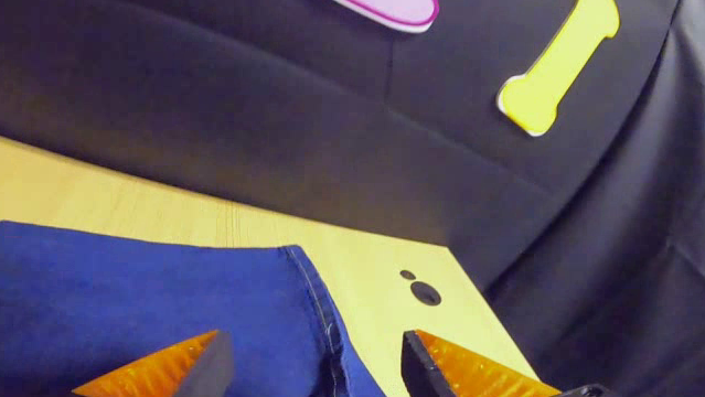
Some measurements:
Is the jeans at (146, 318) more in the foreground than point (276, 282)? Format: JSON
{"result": true}
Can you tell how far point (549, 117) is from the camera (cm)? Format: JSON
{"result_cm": 39.1}
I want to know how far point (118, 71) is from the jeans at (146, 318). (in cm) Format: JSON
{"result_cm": 25.8}
